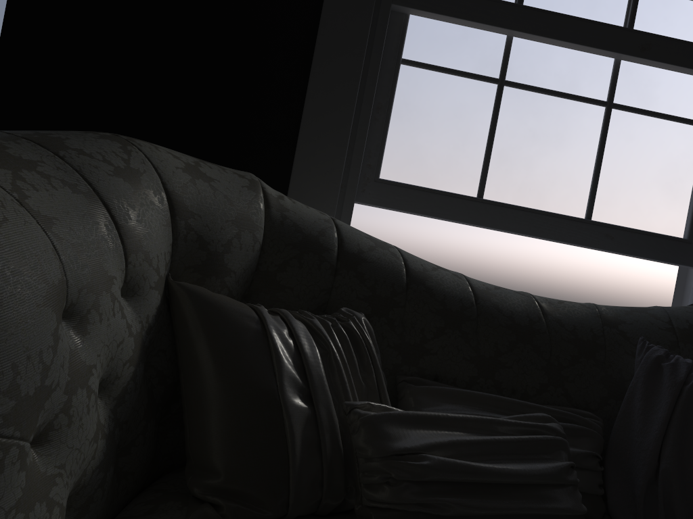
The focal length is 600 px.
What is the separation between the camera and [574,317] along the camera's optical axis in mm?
1719

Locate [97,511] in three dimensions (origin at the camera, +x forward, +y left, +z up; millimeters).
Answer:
(959, 399, -385)

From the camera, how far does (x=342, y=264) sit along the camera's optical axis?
1.57 meters

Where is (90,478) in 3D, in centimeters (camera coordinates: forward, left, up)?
(92, 39, -32)

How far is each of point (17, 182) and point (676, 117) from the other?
90.9 inches

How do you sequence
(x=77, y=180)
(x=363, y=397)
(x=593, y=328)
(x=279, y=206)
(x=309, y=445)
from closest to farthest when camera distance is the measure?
(x=77, y=180), (x=309, y=445), (x=363, y=397), (x=279, y=206), (x=593, y=328)

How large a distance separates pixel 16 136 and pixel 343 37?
54.3 inches

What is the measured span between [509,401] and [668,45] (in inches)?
62.7

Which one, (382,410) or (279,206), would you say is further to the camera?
(279,206)

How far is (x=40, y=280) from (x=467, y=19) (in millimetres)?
1885

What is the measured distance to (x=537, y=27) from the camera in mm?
2194

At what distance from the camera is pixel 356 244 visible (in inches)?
64.0

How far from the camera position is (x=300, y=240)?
5.02 ft

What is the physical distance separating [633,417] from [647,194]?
1156 mm

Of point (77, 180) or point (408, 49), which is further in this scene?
point (408, 49)

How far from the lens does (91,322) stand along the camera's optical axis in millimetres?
901

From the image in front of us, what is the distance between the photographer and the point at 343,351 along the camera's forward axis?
1332mm

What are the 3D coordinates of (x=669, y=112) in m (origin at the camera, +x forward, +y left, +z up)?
(2.31, -1.24, 0.61)

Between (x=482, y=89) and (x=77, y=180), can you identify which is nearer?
(x=77, y=180)

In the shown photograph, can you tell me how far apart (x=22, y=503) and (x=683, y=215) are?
7.82 ft

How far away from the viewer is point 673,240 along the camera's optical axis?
229 cm

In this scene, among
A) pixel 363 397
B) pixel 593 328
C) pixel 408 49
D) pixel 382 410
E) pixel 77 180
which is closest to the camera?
pixel 77 180

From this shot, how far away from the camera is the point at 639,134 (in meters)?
2.30
